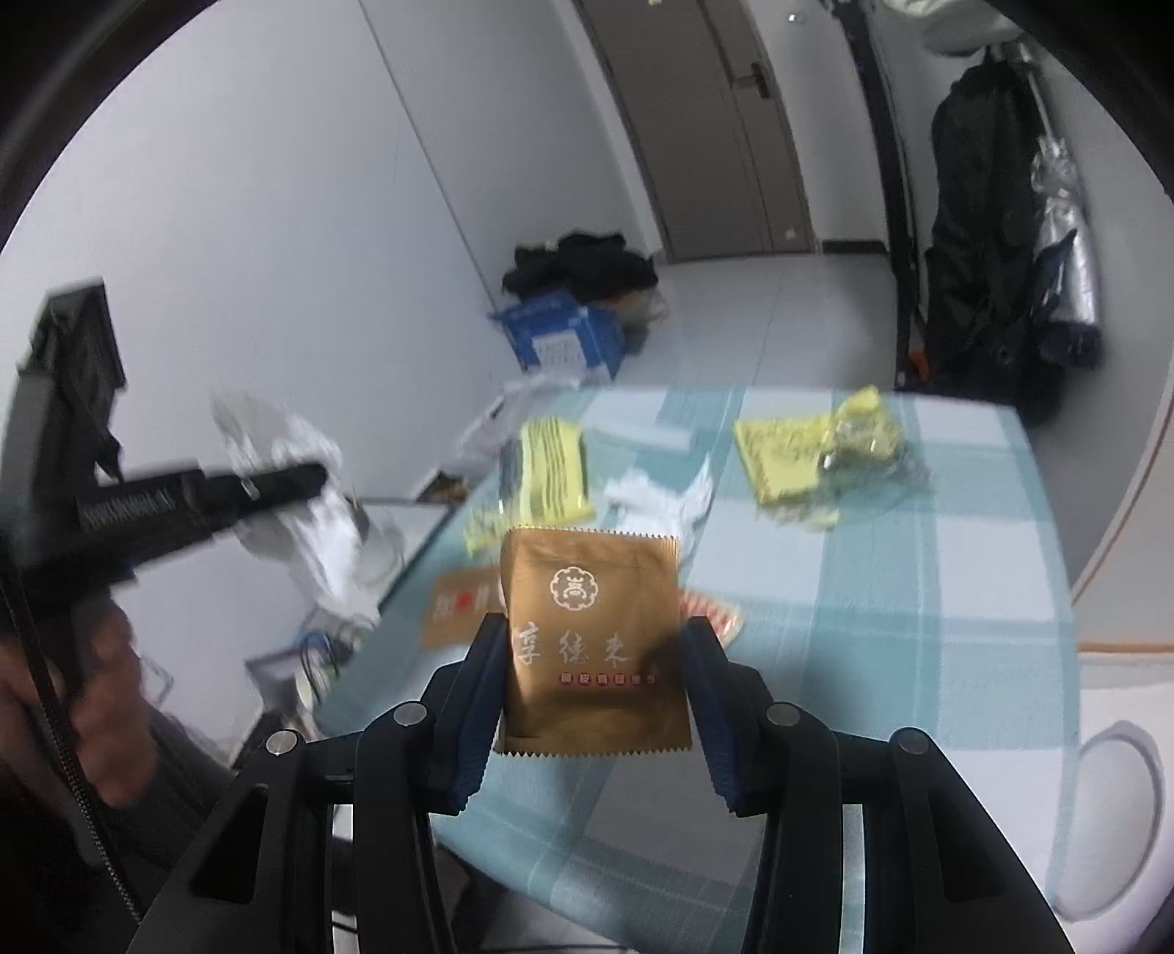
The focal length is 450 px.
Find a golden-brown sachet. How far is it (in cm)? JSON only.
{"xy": [596, 640], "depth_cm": 10.7}
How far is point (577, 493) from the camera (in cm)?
30.2
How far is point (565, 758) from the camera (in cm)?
19.1
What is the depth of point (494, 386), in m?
1.263
